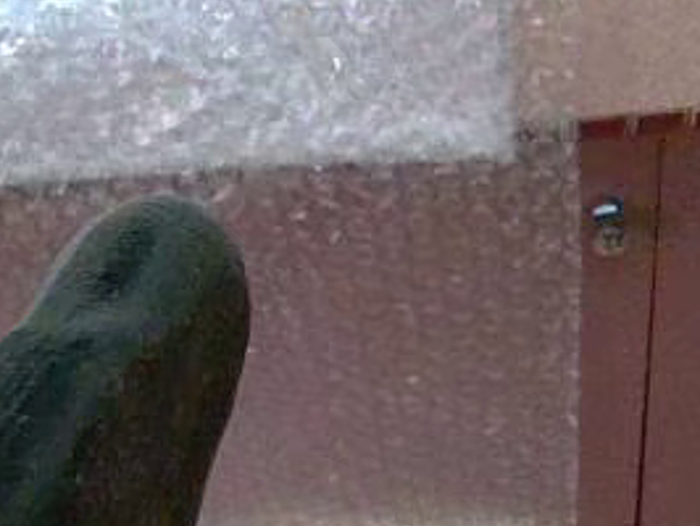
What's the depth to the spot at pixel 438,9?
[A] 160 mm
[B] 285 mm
[B] 285 mm
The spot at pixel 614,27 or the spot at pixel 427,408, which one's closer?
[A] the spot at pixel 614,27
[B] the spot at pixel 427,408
[A] the spot at pixel 614,27
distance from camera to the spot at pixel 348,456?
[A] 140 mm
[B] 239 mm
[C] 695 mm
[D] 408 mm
[D] 408 mm
